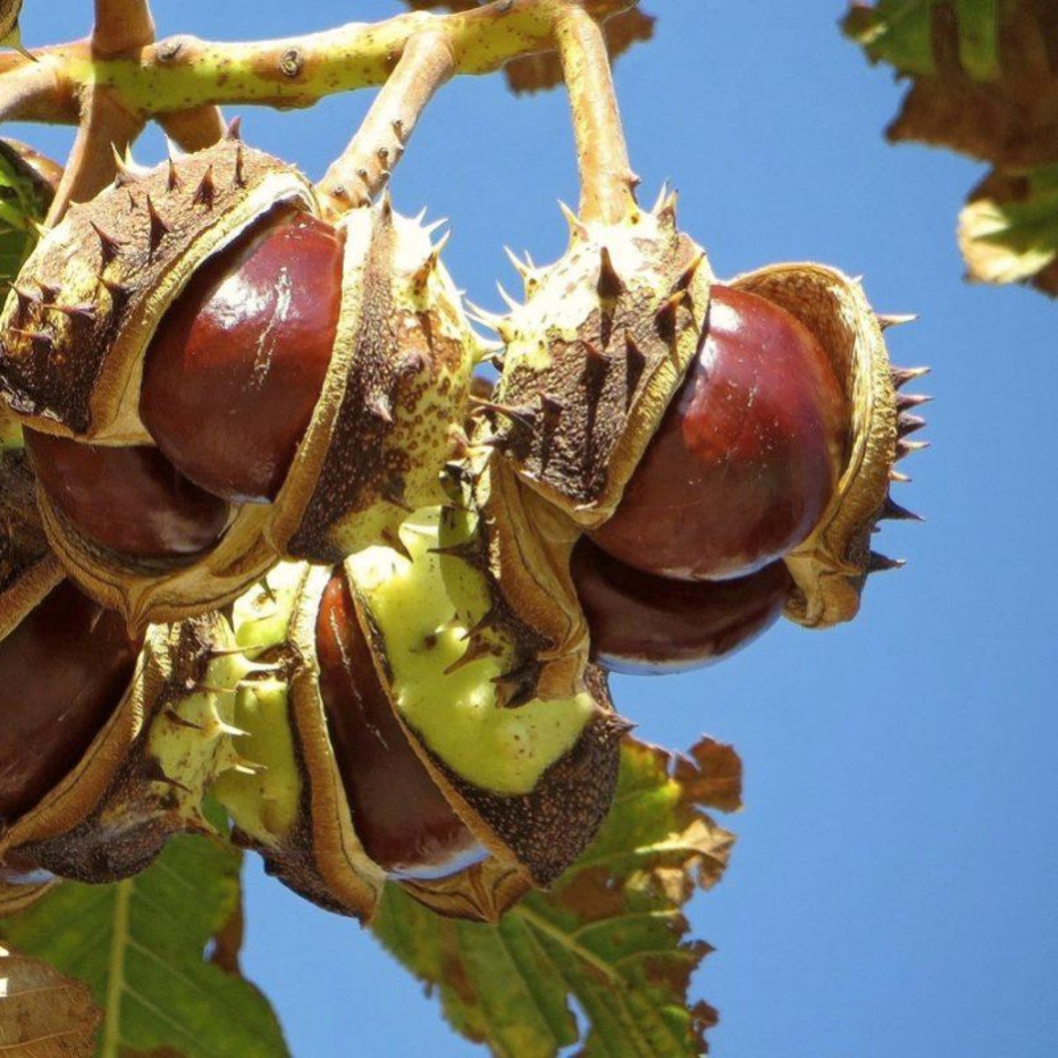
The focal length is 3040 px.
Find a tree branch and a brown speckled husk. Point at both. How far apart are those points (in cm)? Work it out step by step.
Tree branch: pixel (386, 126), depth ≈ 37.7 cm
Brown speckled husk: pixel (601, 359), depth ≈ 34.1 cm
Difference across the image ≈ 4.0 cm
Depth difference = 37.7 - 34.1 = 3.6 cm
Straight-line distance = sqrt(difference across the image^2 + depth difference^2) = sqrt(4.0^2 + 3.6^2) = 5.4 cm
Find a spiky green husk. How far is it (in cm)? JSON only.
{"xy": [441, 718], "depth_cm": 38.6}
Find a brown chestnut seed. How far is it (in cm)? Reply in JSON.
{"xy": [382, 758], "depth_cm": 39.5}
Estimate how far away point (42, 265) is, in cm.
34.3
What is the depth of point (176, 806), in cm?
38.2
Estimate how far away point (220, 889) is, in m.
0.477
